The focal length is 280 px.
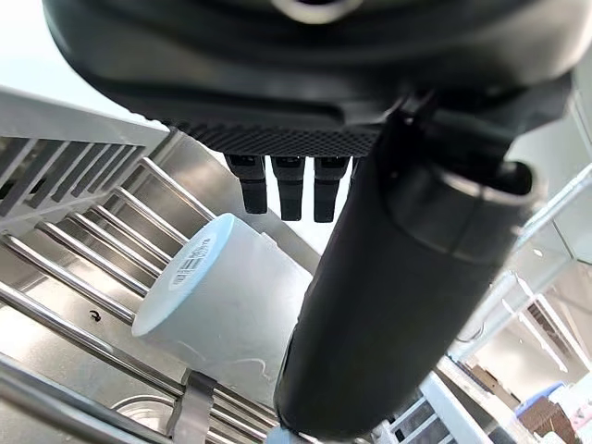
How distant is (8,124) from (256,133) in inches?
3.32

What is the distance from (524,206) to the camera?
0.147ft

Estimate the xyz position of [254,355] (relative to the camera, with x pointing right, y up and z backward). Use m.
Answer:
(-0.027, -0.061, -0.140)

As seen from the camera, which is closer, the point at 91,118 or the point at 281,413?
the point at 281,413

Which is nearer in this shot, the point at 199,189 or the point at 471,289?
the point at 471,289

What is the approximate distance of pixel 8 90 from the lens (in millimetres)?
78

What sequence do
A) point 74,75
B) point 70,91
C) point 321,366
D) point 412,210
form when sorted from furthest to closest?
point 74,75, point 70,91, point 321,366, point 412,210

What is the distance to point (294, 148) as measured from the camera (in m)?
0.083

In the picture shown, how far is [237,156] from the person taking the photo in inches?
4.78

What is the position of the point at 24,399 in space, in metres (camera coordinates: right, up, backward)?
(-0.082, -0.047, -0.077)

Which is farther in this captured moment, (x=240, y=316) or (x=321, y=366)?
(x=240, y=316)

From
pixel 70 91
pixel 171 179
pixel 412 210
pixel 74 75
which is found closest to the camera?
pixel 412 210

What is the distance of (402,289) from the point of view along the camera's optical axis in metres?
0.052

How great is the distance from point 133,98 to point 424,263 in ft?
0.193

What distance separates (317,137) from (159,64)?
41 millimetres

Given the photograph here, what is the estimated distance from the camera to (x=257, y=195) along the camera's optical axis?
0.152m

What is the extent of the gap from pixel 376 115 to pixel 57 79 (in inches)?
5.77

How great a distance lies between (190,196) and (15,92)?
0.226 metres

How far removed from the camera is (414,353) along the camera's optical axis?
58 mm

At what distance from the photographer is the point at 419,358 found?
0.193 ft

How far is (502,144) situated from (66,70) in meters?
0.195

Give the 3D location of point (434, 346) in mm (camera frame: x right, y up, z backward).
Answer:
(26, -23, -57)

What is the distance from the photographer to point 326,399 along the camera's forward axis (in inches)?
2.76
